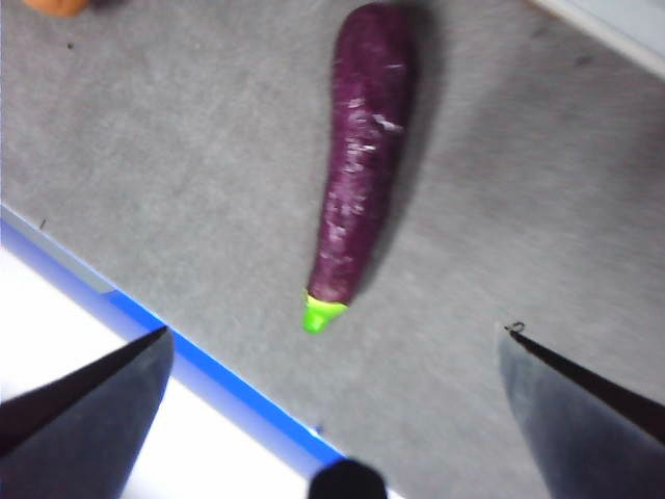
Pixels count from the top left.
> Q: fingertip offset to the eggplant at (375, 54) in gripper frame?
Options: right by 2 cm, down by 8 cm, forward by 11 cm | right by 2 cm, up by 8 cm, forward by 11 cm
right by 2 cm, up by 8 cm, forward by 11 cm
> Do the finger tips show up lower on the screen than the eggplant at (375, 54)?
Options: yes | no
yes
